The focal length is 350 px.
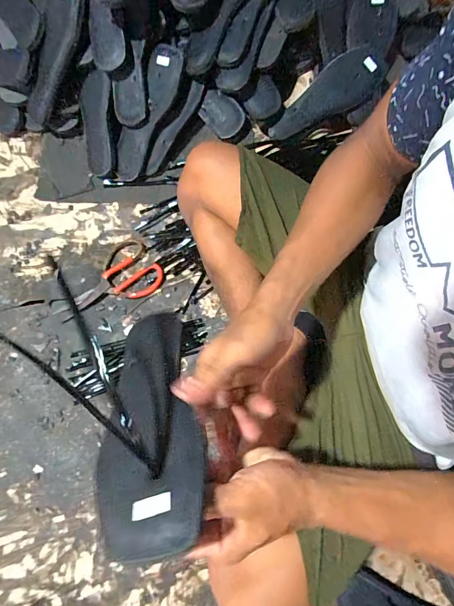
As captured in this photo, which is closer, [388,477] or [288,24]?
[388,477]

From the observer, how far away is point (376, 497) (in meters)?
0.297

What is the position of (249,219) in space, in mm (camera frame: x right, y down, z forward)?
(33, -124, 524)

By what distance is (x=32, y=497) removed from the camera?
22.50 inches

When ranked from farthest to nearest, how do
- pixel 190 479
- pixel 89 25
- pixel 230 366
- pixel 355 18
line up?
pixel 355 18, pixel 89 25, pixel 230 366, pixel 190 479

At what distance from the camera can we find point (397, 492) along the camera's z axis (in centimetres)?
30.7

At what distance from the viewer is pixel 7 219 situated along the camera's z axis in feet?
2.234

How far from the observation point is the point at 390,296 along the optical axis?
33.6 cm

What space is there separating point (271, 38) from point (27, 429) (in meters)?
0.798

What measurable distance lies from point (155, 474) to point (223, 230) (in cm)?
36.1

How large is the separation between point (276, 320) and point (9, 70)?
2.374 feet

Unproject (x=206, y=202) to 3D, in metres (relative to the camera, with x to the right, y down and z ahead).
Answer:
(-0.031, -0.150, 0.524)

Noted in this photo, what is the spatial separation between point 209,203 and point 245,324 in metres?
0.263

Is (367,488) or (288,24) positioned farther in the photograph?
(288,24)

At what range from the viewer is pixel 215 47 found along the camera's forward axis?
23.85 inches

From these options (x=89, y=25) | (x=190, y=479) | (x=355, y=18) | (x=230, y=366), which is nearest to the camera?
(x=190, y=479)

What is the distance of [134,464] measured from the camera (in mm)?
263

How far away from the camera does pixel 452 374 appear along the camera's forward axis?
251 millimetres

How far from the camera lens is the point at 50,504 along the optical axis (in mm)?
569

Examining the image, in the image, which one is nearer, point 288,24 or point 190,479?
point 190,479

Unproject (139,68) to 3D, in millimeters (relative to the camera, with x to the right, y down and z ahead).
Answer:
(-152, -408, 613)

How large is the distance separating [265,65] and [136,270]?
0.443 meters

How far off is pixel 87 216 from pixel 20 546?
0.564 meters
